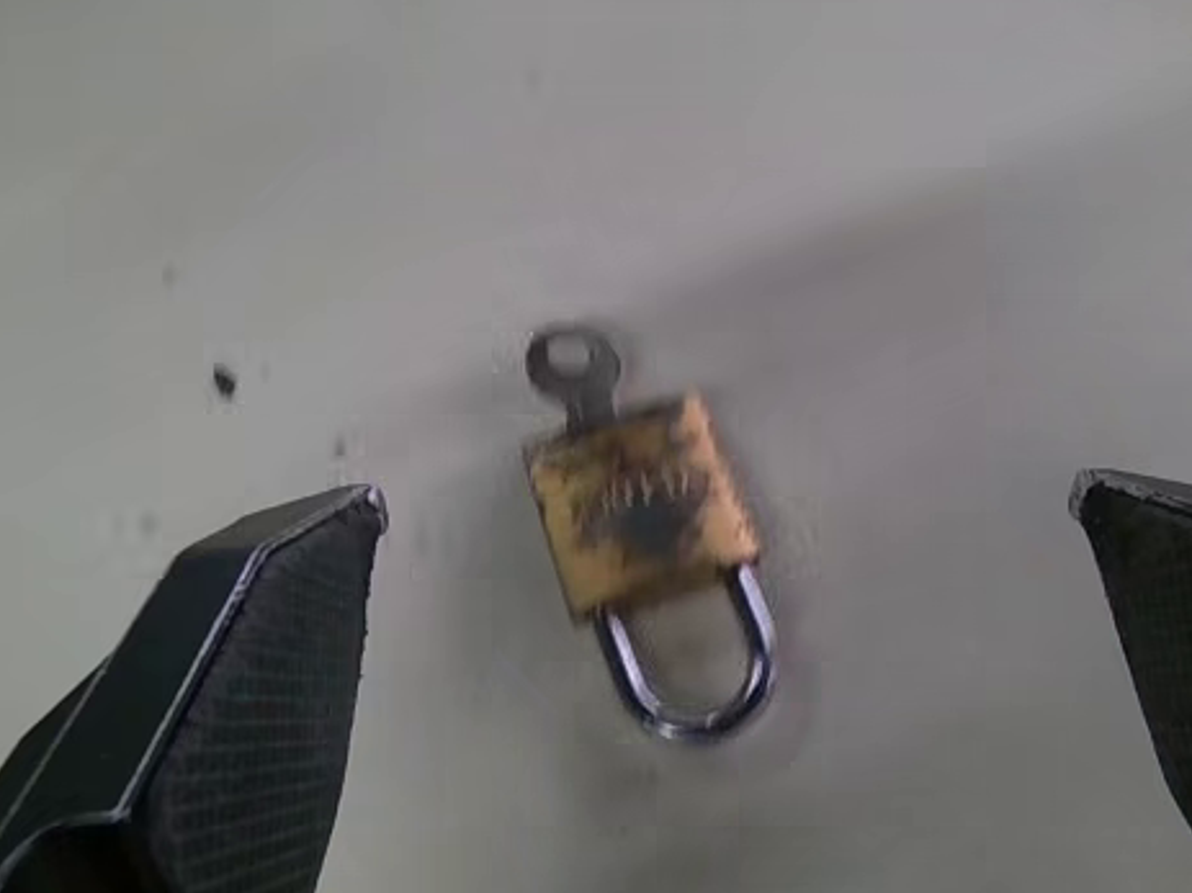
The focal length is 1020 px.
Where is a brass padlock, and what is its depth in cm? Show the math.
Pixel: (642, 508)
Opposite edges: (555, 556), (740, 500)
Apparent size = sqrt((740 - 555)^2 + (556 - 500)^2) = 193 px
Actual size: about 2.2 cm
Depth = focal length * actual size / apparent size = 1020 * 2.2 / 193 = 11.6 cm
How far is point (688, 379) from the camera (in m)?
0.123
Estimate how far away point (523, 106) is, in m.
0.144
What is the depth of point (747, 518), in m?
0.116
